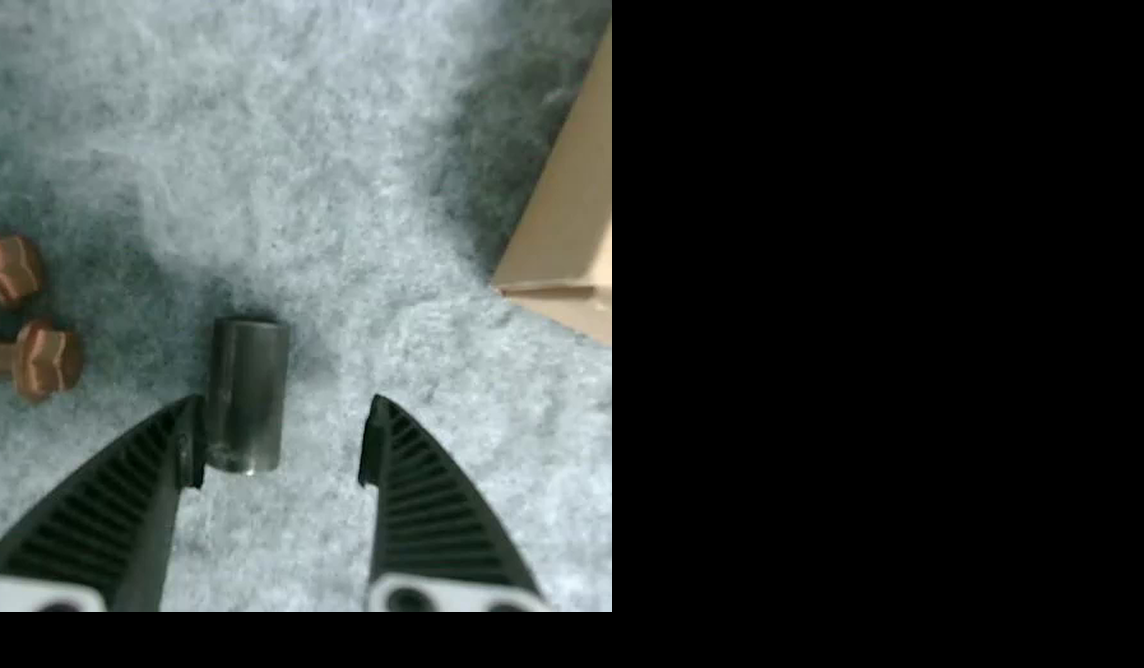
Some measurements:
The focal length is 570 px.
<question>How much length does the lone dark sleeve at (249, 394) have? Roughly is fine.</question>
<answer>3 cm</answer>
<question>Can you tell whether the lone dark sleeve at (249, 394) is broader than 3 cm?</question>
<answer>no</answer>
